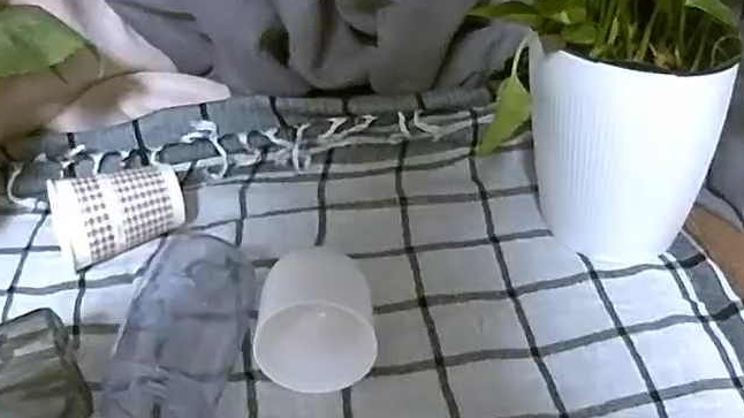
1. Compare the true physical dimensions of the white cup at (313, 339) and the white plant pot at (628, 141). Which is smaller?
The white cup
2. Does the patterned paper cup at (103, 214) span less than 1 inch in width? Answer yes or no.
No
3. In the camera image, is the white cup at (313, 339) up or down from the patterned paper cup at (103, 214)?
Down
